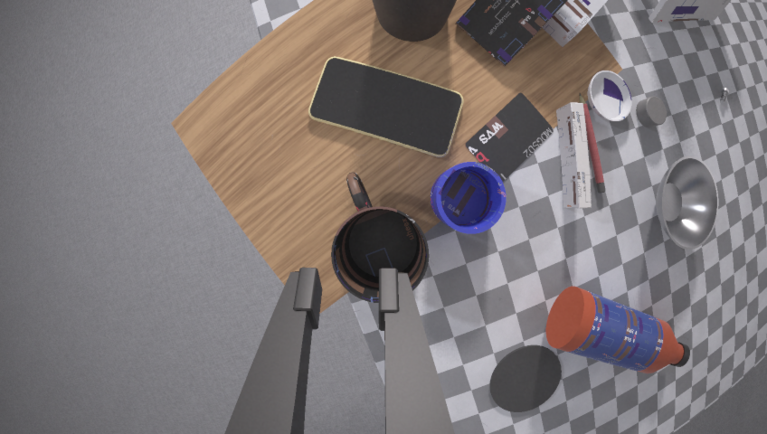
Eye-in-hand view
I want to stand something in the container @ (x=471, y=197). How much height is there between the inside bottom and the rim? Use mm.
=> 52mm
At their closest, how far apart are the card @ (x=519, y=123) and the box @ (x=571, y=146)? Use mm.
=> 6mm
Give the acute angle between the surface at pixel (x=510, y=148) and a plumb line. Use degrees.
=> 90 deg
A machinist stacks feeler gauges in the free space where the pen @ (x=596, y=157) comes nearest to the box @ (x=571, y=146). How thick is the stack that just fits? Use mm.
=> 14mm
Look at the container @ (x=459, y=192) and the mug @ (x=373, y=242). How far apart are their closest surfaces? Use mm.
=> 21mm
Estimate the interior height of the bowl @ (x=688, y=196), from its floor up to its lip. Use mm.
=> 40mm
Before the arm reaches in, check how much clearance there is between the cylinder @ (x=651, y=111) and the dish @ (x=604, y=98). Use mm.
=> 17mm
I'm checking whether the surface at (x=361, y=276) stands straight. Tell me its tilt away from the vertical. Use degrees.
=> 4 deg
